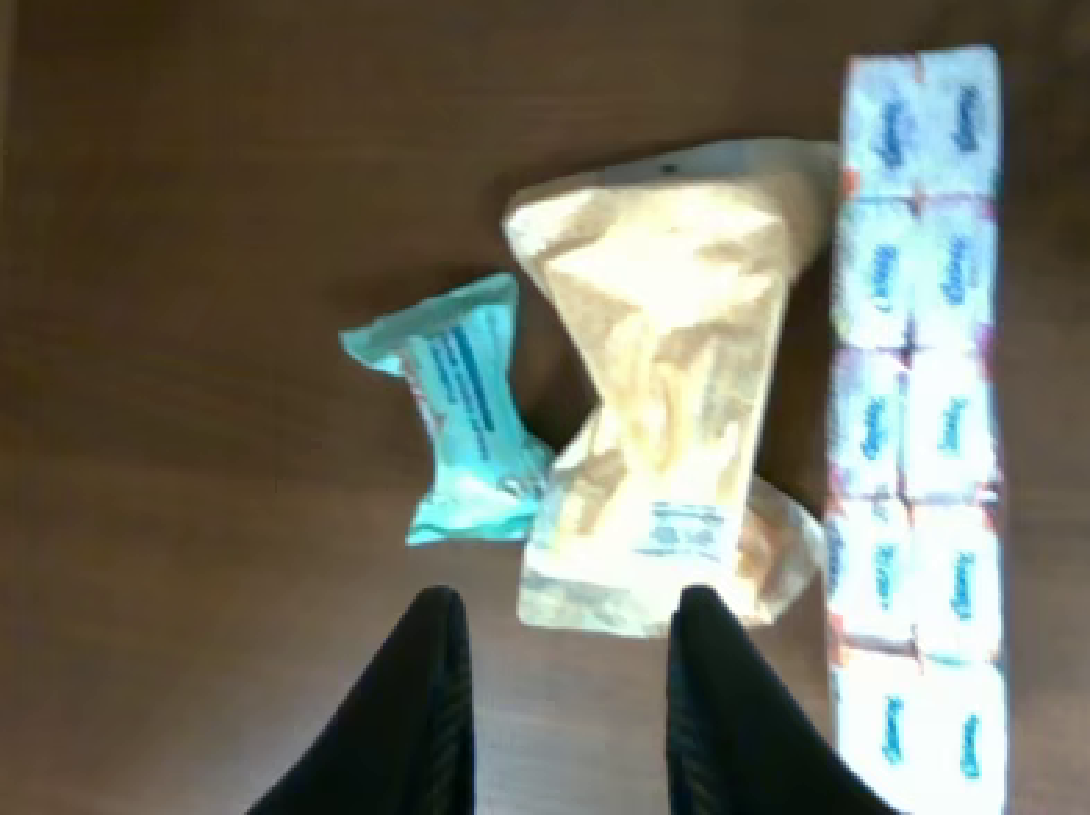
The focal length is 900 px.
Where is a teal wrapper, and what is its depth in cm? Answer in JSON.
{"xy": [434, 345], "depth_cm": 40.2}
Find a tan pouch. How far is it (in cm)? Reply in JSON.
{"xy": [669, 242], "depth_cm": 39.0}
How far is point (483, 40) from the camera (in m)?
0.46
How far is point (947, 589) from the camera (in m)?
0.31
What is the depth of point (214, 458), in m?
0.48
